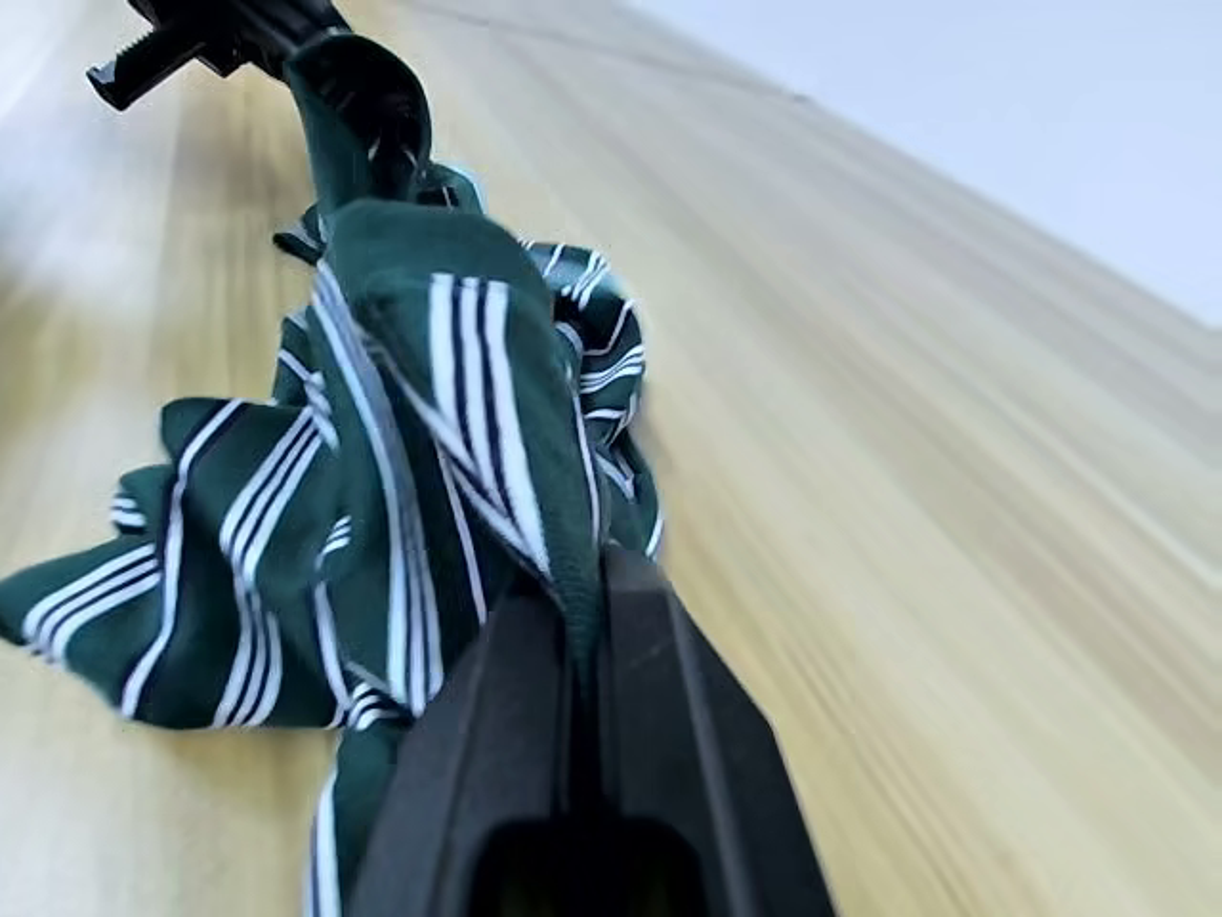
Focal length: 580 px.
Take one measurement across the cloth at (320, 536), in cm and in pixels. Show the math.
Real span ≈ 11.0 cm
Edges: (191, 727), (520, 241)
Apparent span = √((520 − 191)² + (727 − 241)²) = 587 px
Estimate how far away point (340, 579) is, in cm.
11.1
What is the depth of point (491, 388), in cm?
8.2
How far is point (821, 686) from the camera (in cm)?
17.1
